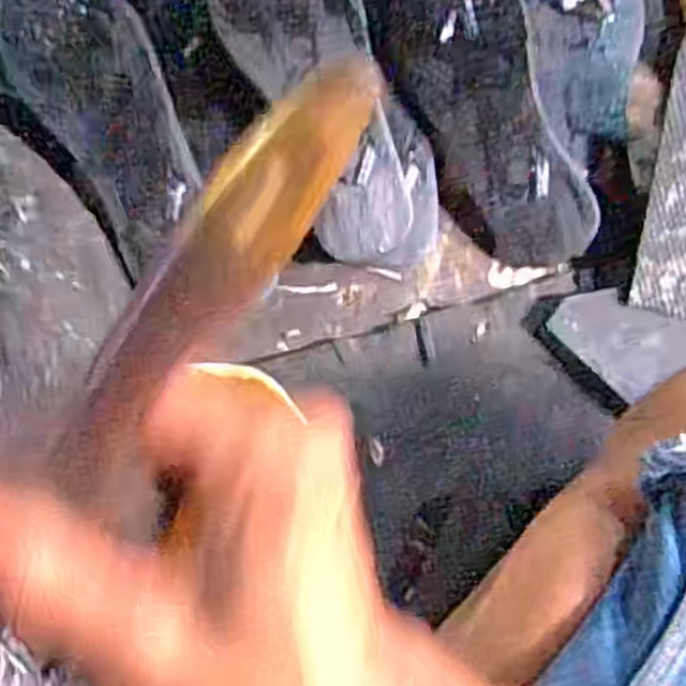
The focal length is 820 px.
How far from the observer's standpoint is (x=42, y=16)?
0.565 m

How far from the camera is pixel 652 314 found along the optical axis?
56.9cm

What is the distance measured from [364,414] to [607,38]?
13.13 inches

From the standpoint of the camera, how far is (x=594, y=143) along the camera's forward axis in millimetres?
599

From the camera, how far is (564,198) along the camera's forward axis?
0.587 meters

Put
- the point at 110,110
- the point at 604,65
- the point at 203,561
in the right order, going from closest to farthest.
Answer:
the point at 203,561 < the point at 110,110 < the point at 604,65

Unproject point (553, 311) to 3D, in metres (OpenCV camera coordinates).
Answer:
(0.148, -0.022, 0.583)

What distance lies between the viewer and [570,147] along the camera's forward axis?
23.35 inches

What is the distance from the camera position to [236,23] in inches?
22.28

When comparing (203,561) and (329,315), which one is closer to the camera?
(203,561)

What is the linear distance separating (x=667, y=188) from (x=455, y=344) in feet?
0.580

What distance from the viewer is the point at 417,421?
0.558m

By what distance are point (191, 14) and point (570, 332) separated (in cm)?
33.6

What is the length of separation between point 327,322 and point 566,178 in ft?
0.640

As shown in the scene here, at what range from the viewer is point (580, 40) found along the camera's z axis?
2.043 feet

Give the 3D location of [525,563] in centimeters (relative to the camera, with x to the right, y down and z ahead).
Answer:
(9.5, 11.4, 42.3)

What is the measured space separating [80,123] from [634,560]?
441 mm

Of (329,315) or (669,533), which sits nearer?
(669,533)

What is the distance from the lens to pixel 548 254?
594 mm

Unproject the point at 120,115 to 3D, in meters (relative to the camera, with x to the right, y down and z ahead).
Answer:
(-0.151, -0.154, 0.562)

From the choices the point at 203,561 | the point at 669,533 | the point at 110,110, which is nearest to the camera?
the point at 203,561

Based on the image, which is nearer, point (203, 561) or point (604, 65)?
point (203, 561)

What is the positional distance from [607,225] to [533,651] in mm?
314
